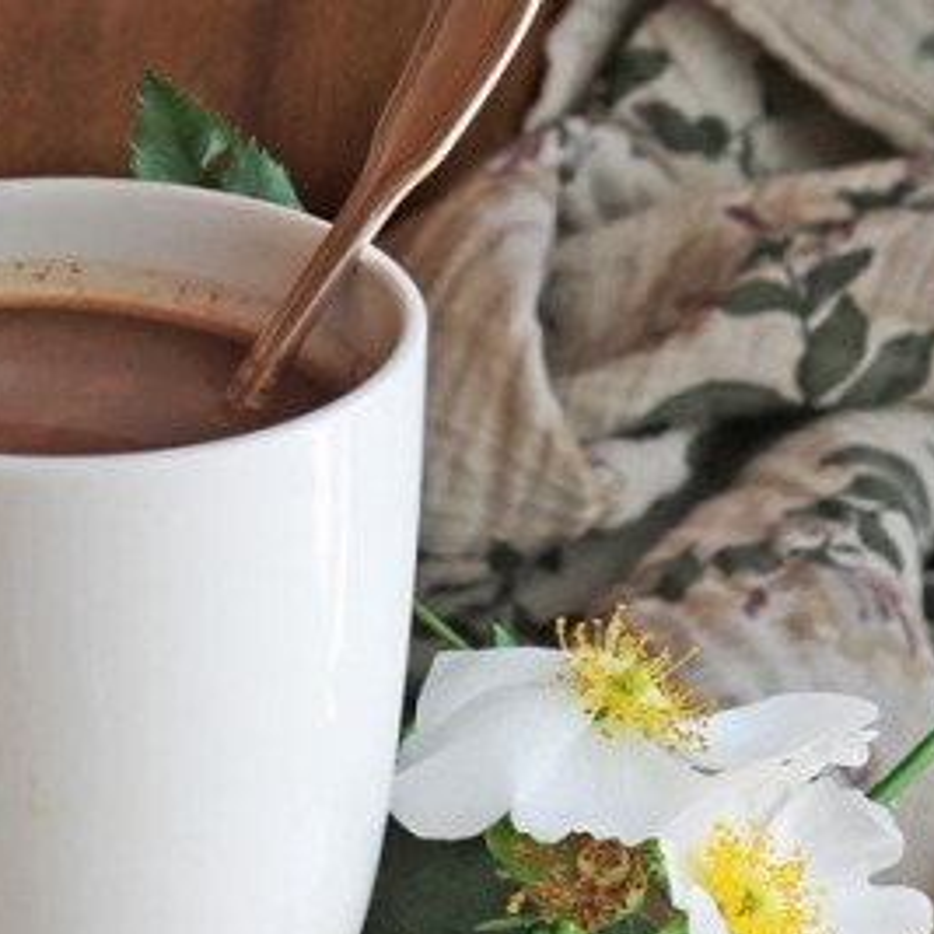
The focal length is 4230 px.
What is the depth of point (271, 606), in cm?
43.5
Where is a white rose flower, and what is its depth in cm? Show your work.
Pixel: (596, 739)
Edge pixels: (400, 753), (872, 722)
Apparent span = √((872 − 400)² + (753 − 722)²) = 473 px
Actual span ≈ 5.4 cm
Distance from the camera = focal length × actual span / apparent span = 4230 × 5.4 / 473 = 48.3 cm
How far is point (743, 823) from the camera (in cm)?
48.2
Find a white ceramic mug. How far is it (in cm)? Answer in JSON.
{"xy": [61, 676], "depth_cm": 43.0}
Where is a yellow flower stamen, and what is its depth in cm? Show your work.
Pixel: (631, 683)
Edge pixels: (557, 624), (704, 743)
Apparent span = √((704 − 557)² + (743 − 624)²) = 189 px
Actual span ≈ 2.2 cm
Distance from the camera = focal length × actual span / apparent span = 4230 × 2.2 / 189 = 49.2 cm
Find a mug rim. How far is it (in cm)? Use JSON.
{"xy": [36, 190], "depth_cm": 47.6}
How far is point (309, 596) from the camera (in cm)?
43.9
